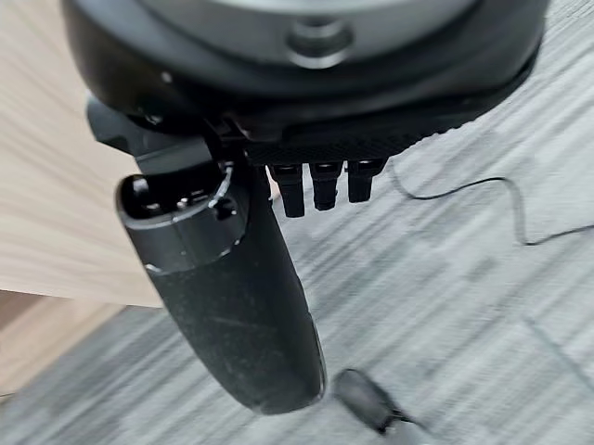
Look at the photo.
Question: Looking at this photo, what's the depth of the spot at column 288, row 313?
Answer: about 99 mm

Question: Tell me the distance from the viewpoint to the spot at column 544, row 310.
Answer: about 566 mm

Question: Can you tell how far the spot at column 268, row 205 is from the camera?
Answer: about 95 mm

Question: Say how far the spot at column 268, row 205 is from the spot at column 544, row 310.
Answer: about 716 mm

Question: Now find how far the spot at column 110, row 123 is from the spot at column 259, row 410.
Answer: about 114 mm

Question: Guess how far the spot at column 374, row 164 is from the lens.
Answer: about 103 mm

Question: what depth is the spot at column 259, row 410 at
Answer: about 115 mm

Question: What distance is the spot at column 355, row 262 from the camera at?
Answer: about 657 mm

